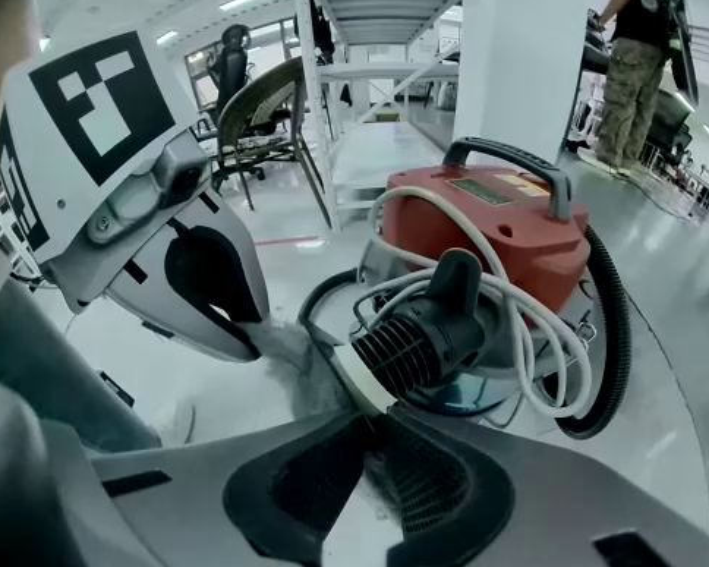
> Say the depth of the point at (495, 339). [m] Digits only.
0.149
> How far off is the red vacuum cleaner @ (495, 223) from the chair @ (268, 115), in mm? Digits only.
1223
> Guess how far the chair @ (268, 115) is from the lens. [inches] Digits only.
36.6
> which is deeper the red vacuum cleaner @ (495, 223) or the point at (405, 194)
point at (405, 194)
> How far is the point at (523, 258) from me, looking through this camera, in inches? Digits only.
5.0
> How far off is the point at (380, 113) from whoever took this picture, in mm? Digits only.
2816
